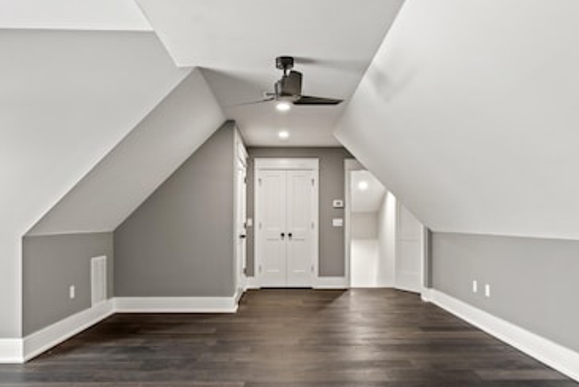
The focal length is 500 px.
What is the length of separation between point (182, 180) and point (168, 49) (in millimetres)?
2763

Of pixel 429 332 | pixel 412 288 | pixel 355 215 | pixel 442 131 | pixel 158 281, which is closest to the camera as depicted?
pixel 442 131

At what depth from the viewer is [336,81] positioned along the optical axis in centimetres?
463

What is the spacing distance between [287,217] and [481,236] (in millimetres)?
3868

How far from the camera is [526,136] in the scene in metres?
3.15

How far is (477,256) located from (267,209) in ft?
13.1

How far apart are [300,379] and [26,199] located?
254cm

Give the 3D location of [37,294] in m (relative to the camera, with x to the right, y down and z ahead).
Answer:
(-2.16, 0.87, 4.28)

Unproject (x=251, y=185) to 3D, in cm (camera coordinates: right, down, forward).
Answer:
(-64, -12, 864)

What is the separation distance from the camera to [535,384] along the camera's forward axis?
3.39 meters

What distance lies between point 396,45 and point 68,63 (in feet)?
7.97

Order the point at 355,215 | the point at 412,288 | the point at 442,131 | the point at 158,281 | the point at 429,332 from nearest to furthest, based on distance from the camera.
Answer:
1. the point at 442,131
2. the point at 429,332
3. the point at 158,281
4. the point at 412,288
5. the point at 355,215

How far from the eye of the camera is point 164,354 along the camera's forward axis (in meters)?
4.17

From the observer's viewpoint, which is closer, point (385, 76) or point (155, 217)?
point (385, 76)

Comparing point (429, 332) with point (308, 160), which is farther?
point (308, 160)

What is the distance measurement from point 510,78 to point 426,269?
15.4ft

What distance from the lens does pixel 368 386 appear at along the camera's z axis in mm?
3353

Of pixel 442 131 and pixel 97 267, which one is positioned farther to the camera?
pixel 97 267

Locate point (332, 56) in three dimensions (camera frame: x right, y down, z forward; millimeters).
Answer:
(327, -1042, 3949)

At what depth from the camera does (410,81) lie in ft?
12.6

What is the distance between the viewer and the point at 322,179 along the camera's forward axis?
8675mm

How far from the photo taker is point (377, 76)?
14.0 feet

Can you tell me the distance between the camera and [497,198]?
4175mm
